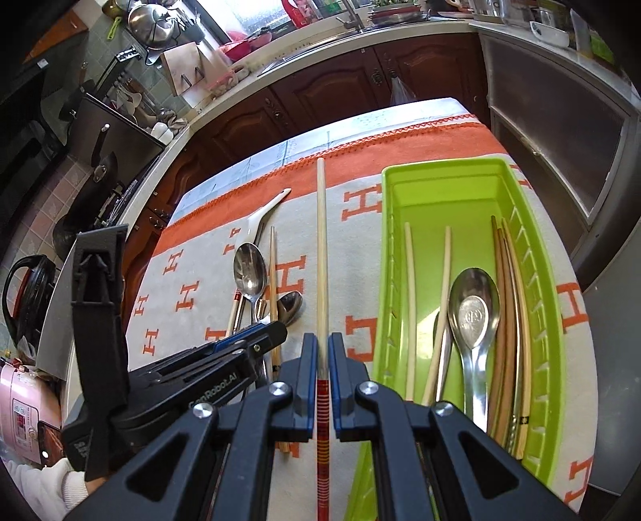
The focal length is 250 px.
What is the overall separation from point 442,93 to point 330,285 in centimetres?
85.4

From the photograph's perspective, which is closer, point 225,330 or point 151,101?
point 225,330

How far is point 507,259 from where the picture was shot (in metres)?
0.155

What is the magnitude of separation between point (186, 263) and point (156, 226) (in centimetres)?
35.8

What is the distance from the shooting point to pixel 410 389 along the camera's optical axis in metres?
0.148

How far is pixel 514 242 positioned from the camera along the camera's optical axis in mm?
155

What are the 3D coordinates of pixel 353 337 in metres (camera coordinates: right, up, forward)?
(0.026, -0.049, 0.191)

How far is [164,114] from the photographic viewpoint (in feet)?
2.502

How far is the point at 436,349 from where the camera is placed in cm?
15.2

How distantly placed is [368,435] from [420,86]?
0.924 m

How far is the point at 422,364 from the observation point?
0.509 feet

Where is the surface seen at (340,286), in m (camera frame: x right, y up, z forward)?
(0.017, -0.009, 0.218)

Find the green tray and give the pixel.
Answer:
[541, 280]

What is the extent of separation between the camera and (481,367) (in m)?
0.123

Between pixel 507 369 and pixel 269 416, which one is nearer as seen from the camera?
pixel 269 416

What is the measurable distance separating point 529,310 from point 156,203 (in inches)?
32.34

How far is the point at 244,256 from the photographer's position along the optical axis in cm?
25.9

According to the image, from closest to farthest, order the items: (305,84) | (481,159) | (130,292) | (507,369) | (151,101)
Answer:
(507,369) → (481,159) → (130,292) → (305,84) → (151,101)
